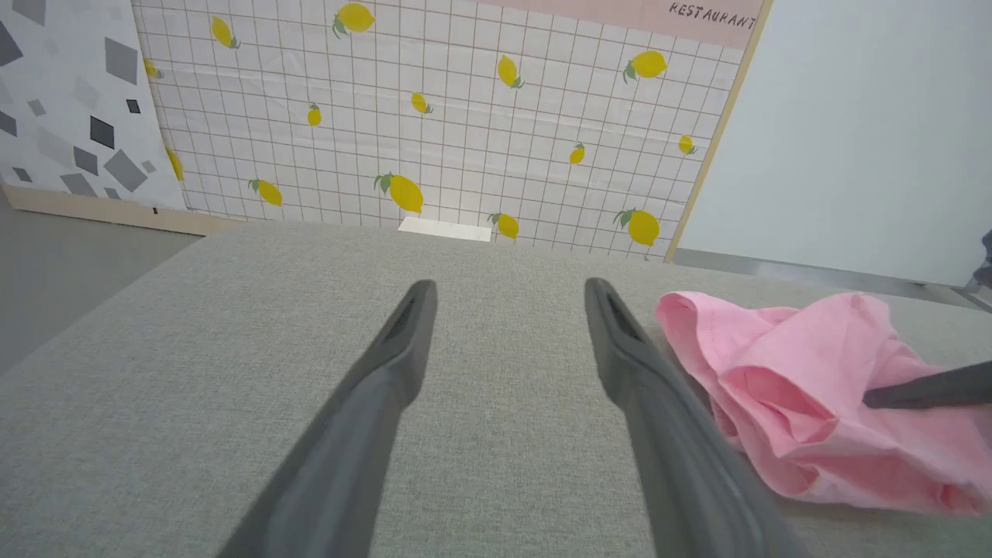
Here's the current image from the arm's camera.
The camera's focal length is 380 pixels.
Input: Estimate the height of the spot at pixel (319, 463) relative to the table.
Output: 5.3 inches
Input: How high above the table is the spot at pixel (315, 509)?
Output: 5.3 inches
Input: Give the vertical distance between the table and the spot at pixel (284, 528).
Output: 5.4 inches
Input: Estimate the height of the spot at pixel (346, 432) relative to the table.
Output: 5.3 inches
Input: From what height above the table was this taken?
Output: 7.7 inches
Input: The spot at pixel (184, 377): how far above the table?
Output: 0.0 inches
